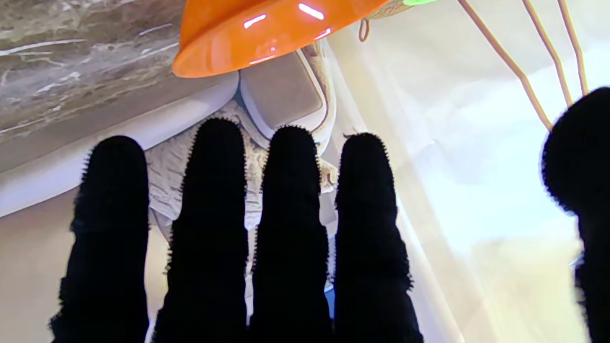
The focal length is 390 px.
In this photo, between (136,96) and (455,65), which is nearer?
(136,96)

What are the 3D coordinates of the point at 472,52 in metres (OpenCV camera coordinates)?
(0.264, -0.189, 0.664)

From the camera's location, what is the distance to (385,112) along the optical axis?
588mm

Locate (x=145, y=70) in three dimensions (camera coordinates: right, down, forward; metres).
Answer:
(-0.163, -0.103, 0.389)

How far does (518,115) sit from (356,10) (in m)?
0.501

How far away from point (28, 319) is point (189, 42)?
0.448 metres

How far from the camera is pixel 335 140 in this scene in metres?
0.546

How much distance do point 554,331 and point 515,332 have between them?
7.4 centimetres

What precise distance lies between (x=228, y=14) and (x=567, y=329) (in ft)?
2.233

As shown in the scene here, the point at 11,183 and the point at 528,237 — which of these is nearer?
the point at 11,183

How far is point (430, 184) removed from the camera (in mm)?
591

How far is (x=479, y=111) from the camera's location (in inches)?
25.44

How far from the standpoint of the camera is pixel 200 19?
189mm

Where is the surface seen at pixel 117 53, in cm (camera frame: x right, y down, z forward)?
(-15.1, -9.5, 30.5)

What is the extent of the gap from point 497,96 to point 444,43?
4.68 inches

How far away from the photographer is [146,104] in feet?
1.599

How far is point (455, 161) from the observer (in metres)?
0.615

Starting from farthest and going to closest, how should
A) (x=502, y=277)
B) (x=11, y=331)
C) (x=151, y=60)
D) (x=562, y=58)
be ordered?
(x=562, y=58)
(x=502, y=277)
(x=11, y=331)
(x=151, y=60)

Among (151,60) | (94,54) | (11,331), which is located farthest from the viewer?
(11,331)

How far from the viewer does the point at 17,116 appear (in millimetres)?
362

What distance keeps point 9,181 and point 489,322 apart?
0.660 m

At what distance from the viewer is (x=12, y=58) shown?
0.763ft

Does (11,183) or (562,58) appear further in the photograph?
(562,58)
